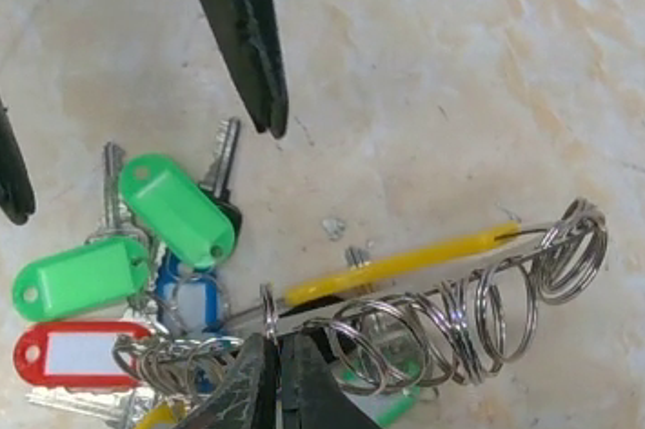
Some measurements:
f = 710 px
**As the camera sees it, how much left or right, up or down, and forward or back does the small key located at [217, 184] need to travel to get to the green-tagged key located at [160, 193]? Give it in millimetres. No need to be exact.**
Left 18 millimetres / down 4 millimetres / back 11 millimetres

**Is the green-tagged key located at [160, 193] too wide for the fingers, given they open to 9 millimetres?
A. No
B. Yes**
B

